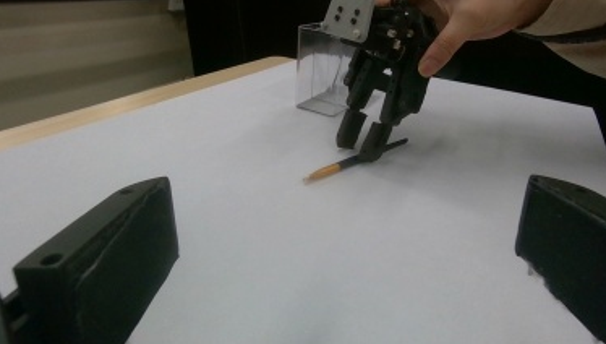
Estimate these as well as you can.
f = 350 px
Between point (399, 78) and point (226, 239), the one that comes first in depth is point (226, 239).
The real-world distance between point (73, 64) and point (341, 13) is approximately 1466 mm.
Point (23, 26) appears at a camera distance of 1209 mm.
